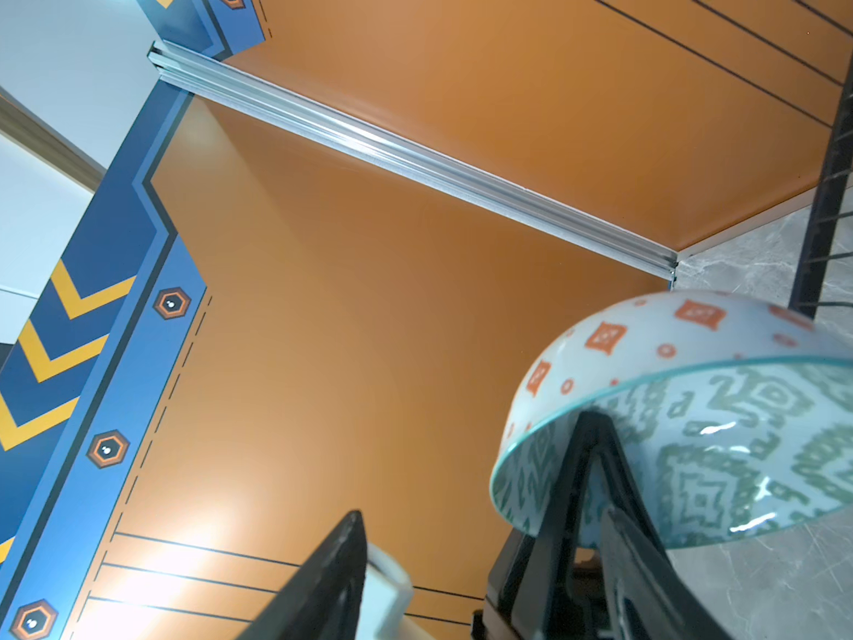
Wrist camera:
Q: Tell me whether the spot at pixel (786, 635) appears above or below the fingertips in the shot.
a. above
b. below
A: b
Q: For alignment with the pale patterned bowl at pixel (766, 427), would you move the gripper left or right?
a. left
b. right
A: b
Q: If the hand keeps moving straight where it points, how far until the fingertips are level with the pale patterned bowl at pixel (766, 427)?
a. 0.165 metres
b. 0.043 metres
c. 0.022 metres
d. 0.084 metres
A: b
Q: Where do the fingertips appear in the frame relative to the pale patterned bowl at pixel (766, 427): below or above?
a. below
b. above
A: a
